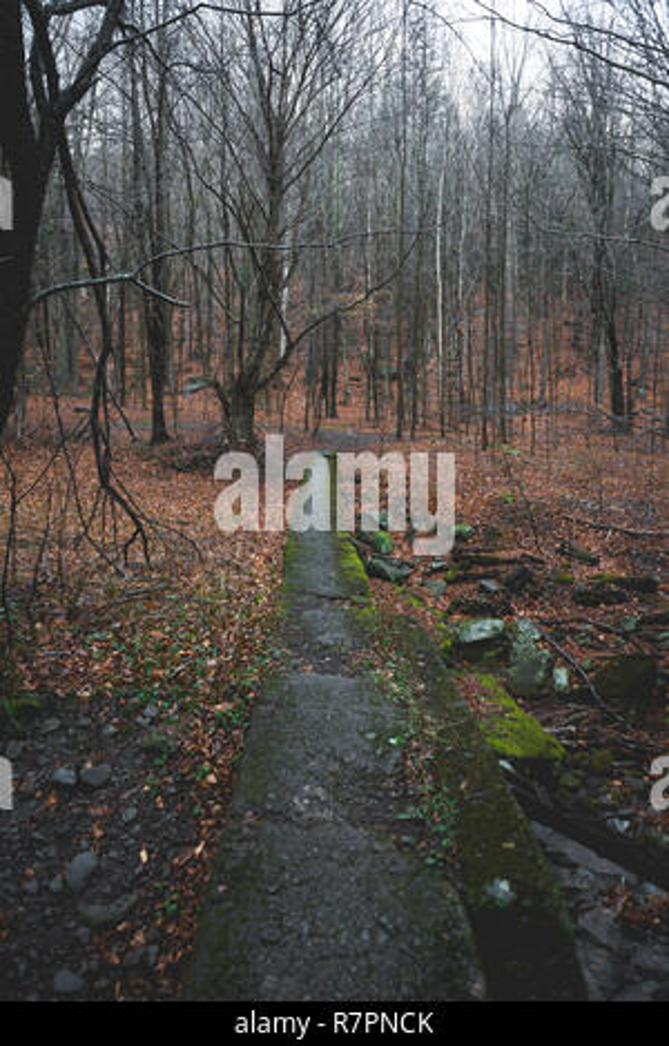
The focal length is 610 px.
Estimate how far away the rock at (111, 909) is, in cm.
227.9
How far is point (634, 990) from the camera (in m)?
2.084
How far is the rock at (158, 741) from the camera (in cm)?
311.6
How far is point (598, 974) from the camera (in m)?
2.158
